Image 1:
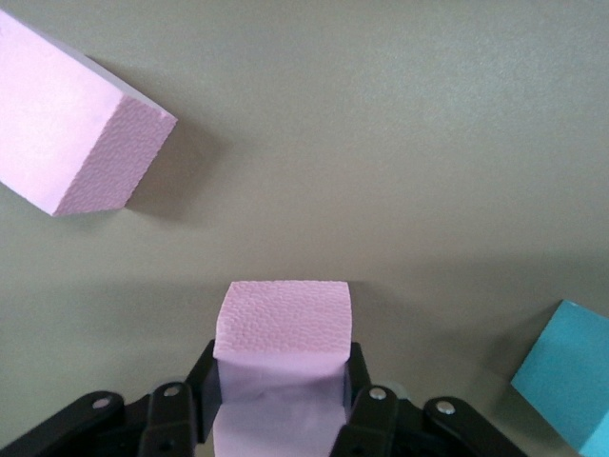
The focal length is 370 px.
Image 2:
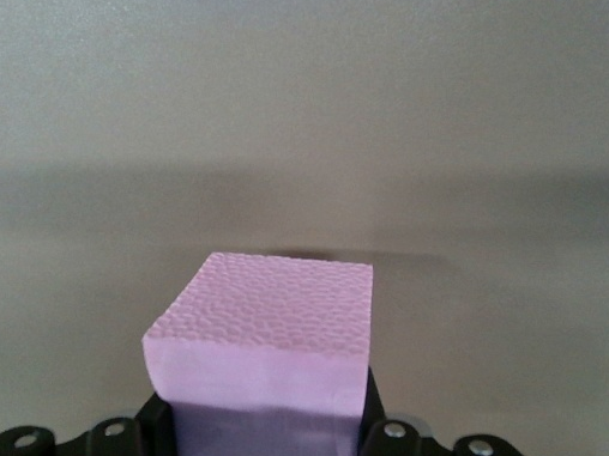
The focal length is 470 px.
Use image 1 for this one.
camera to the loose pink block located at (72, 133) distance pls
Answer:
142 millimetres
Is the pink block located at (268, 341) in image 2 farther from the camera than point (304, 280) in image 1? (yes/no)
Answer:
no
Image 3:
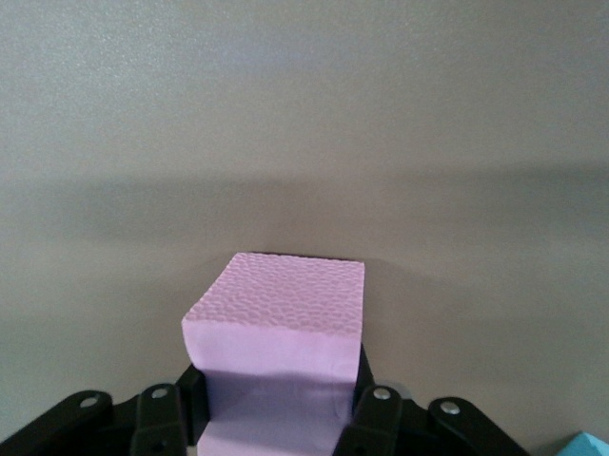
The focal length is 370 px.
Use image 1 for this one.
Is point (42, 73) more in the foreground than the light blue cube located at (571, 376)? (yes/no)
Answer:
yes
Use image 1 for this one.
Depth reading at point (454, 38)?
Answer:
189 millimetres
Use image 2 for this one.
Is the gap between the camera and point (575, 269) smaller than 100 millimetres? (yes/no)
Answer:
no
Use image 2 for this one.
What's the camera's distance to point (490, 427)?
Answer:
230 millimetres
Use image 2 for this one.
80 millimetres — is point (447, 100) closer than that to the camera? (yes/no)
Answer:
no
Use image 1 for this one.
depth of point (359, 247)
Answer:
205 millimetres
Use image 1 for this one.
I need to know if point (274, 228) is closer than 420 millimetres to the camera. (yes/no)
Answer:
yes
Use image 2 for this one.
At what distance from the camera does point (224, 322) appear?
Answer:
132 millimetres
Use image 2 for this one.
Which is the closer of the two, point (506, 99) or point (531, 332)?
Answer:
point (506, 99)
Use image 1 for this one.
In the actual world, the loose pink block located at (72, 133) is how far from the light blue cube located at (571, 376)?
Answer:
251 millimetres
